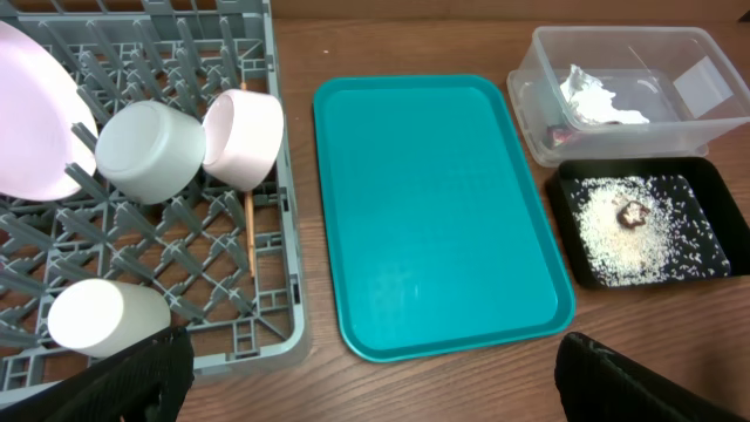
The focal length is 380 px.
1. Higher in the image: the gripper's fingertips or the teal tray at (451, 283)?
The teal tray at (451, 283).
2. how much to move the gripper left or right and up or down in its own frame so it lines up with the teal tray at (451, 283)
Right by 9.6 centimeters / down by 22.3 centimeters.
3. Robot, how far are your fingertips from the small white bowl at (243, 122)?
Approximately 35.1 centimeters.
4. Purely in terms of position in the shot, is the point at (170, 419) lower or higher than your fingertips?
Lower.
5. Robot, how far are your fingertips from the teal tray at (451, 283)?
Approximately 40.5 centimeters.
